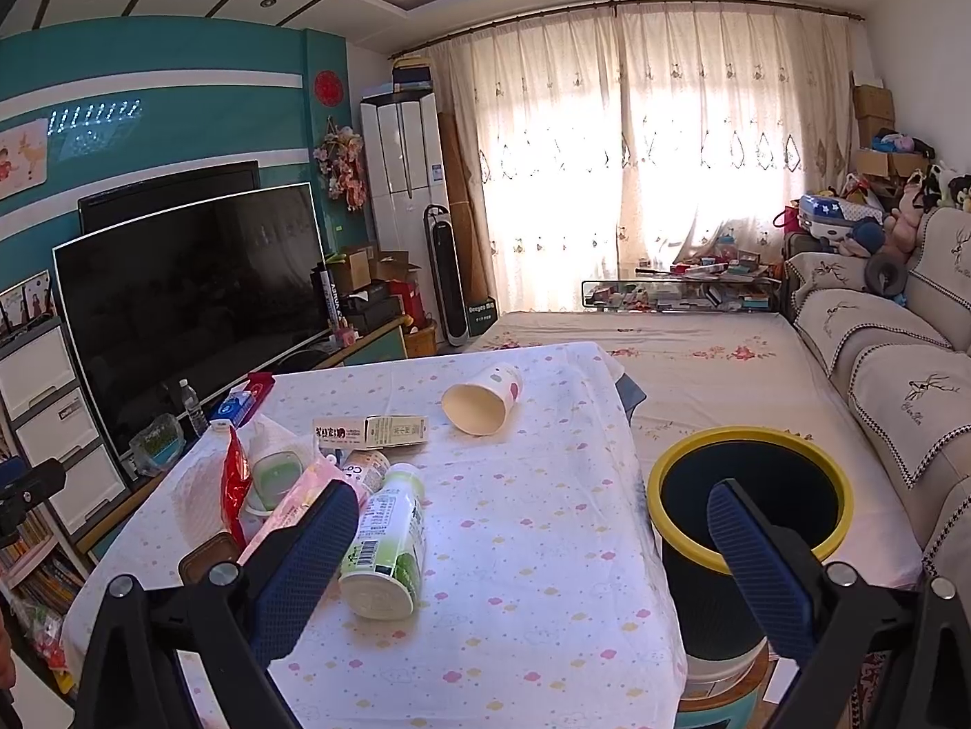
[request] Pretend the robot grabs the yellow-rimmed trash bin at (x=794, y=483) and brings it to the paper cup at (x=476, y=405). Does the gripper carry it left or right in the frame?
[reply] left
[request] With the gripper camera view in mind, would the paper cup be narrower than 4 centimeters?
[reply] no
